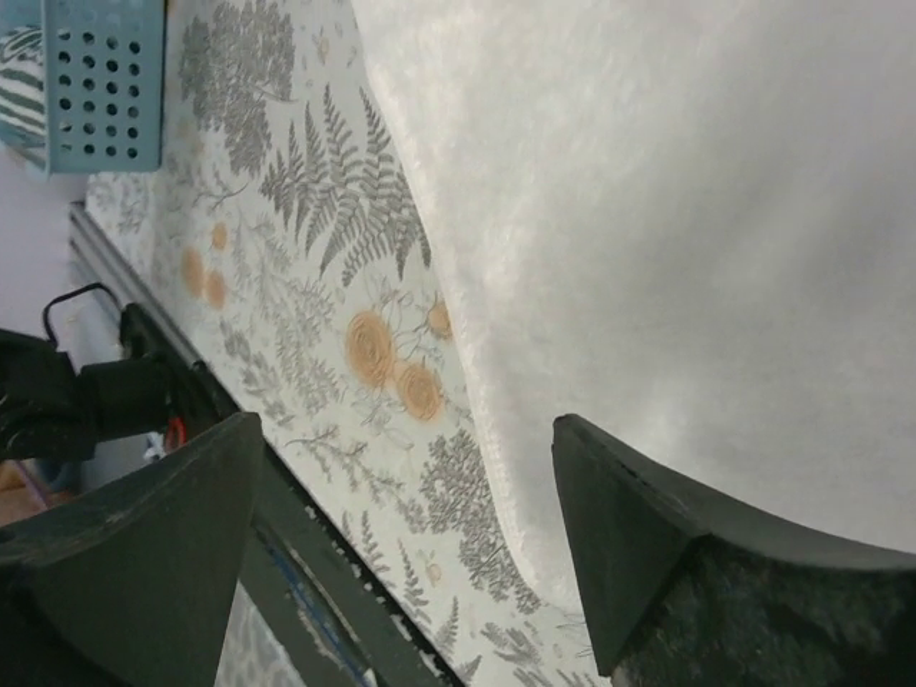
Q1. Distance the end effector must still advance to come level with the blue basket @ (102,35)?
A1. about 36.3 cm

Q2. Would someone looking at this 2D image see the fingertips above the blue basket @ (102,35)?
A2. no

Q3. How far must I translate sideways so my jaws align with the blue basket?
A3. 21.7 cm left

